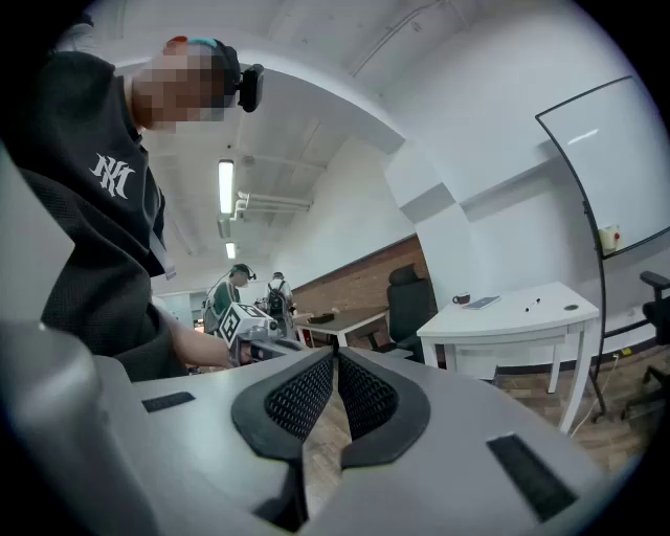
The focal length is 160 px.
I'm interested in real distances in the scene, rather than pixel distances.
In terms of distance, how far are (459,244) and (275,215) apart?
3.275 metres

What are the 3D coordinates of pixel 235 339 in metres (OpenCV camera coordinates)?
(-0.177, 0.122, 0.233)

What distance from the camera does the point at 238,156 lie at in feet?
5.069

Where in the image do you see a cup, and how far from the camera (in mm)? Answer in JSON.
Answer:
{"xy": [462, 299], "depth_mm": 897}

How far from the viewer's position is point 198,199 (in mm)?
2277

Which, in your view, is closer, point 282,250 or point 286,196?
point 286,196

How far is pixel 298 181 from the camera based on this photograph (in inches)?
96.78

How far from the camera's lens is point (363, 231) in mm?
1809

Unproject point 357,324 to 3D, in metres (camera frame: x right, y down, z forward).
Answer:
(0.195, 0.525, 1.457)

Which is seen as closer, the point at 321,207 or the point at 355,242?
the point at 355,242

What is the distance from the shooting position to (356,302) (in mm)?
2222

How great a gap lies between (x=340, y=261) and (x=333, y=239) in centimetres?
35.5

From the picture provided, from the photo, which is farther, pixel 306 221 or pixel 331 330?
pixel 306 221

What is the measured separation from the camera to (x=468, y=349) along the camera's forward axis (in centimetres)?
55.6

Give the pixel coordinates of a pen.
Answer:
(537,302)

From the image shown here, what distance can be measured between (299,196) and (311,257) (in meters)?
1.196

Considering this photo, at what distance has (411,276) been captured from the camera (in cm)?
125.7

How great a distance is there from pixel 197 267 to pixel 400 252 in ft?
18.537

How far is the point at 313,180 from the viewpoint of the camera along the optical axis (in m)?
2.502

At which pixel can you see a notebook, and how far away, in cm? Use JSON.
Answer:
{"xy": [483, 302], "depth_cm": 76.1}
